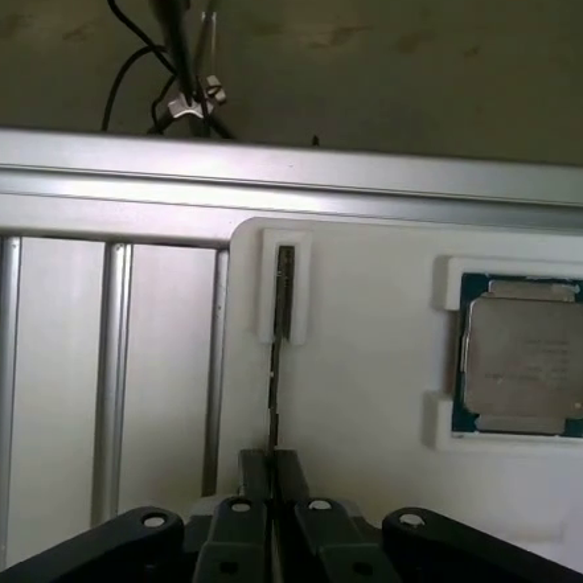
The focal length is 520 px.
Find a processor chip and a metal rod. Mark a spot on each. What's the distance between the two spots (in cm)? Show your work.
Processor chip: at (526, 361), depth ≈ 16.6 cm
Metal rod: at (120, 253), depth ≈ 18.5 cm
Offset in the image plane ≈ 13.9 cm
Depth offset = 18.5 - 16.6 = 1.9 cm
Straight-line distance = sqrt(offset in the image plane^2 + depth offset^2) = sqrt(13.9^2 + 1.9^2) = 14.0 cm
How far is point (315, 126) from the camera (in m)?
1.03
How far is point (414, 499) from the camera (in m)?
0.18
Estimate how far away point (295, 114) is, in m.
1.03
